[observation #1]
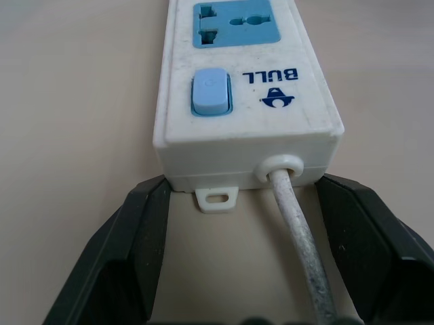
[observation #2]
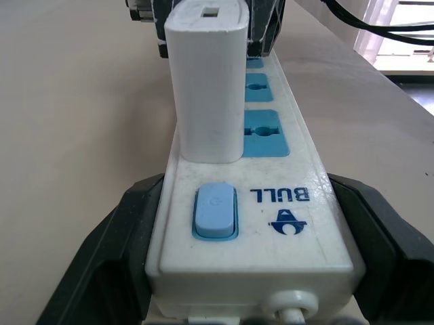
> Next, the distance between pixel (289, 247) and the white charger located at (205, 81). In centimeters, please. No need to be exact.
5 cm
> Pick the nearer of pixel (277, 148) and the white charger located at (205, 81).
The white charger located at (205, 81)
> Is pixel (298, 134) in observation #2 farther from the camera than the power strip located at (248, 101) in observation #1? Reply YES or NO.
YES
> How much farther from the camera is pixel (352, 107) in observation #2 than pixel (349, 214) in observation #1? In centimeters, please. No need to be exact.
12 cm
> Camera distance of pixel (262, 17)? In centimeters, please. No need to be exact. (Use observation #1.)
11 cm
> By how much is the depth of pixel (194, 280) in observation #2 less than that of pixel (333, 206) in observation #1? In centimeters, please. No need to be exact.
2 cm
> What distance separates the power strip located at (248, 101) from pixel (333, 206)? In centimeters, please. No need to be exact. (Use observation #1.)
4 cm
